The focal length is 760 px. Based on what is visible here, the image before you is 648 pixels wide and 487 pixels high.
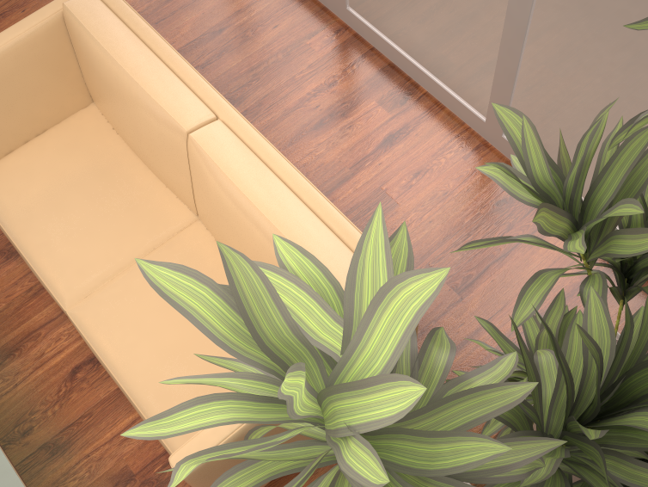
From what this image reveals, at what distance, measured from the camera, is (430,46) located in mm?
3312

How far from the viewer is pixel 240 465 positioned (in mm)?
1299

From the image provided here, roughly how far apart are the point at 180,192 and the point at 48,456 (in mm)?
1124

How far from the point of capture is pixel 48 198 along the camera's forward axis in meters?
2.90

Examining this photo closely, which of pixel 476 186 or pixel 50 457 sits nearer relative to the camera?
pixel 50 457

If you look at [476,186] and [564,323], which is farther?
[476,186]

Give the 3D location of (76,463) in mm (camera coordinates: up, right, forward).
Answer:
(-831, -936, 2825)

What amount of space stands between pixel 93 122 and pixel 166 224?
1.96 ft

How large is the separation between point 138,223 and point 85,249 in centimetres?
21

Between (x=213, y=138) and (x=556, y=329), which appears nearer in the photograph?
(x=556, y=329)

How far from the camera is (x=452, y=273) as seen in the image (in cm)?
311

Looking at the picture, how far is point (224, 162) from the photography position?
2425 millimetres

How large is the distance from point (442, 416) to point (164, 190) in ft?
6.83

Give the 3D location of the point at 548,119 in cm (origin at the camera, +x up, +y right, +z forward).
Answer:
(48, 86, 295)

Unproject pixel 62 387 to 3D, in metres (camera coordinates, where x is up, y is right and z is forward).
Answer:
(-0.57, -1.04, 2.98)

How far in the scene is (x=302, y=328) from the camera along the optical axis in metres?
1.09

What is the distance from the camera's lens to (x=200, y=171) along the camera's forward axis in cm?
252

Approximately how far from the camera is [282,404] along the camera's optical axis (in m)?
1.12

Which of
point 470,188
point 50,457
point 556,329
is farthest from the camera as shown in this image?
point 470,188

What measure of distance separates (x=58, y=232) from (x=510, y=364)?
81.2 inches

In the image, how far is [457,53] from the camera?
125 inches

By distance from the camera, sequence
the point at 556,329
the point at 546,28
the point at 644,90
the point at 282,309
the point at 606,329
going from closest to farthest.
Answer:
1. the point at 282,309
2. the point at 606,329
3. the point at 556,329
4. the point at 644,90
5. the point at 546,28

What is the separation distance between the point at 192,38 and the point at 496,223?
1.78m
